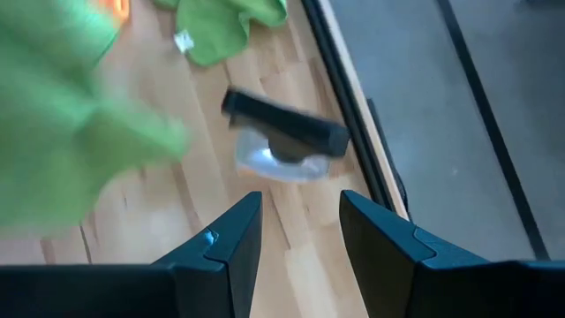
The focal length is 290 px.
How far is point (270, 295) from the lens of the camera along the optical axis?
1.182ft

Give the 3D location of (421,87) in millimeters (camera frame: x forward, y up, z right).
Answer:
(1410, 347, 694)

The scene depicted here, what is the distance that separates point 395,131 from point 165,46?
1182mm

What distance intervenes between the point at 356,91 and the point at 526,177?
5.021ft

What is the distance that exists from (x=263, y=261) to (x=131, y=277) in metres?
0.353

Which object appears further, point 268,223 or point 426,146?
point 426,146

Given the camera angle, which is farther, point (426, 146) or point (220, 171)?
point (426, 146)

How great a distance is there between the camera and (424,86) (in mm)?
1412

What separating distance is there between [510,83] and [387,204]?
160.5cm

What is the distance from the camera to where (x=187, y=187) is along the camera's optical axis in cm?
36.7

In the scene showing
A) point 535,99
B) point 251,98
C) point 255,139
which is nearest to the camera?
point 251,98

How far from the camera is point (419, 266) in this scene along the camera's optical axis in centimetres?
5.9

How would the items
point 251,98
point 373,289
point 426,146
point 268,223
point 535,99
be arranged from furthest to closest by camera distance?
point 535,99 → point 426,146 → point 268,223 → point 251,98 → point 373,289

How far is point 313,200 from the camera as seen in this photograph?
387 millimetres

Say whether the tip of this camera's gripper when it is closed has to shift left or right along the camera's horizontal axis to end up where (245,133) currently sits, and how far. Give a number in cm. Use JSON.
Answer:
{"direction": "left", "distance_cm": 4.0}

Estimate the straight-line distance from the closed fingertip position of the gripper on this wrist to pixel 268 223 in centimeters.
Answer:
27.4

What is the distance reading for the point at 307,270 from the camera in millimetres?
371

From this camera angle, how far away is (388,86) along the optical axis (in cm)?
138.0

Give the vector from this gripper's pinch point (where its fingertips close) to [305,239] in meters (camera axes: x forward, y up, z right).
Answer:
(0.268, -0.089, 0.021)

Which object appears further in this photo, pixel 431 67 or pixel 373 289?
pixel 431 67

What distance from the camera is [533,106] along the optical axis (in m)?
1.496

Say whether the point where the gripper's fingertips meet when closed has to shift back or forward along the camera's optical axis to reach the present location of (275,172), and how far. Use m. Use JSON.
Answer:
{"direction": "forward", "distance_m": 0.138}

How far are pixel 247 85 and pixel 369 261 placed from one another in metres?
0.350

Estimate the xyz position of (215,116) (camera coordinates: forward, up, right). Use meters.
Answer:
(0.387, 0.055, -0.087)

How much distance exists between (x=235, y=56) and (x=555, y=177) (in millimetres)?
1816

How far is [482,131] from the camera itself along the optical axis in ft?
4.672

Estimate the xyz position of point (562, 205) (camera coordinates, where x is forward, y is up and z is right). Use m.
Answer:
(1.432, -0.240, 1.416)
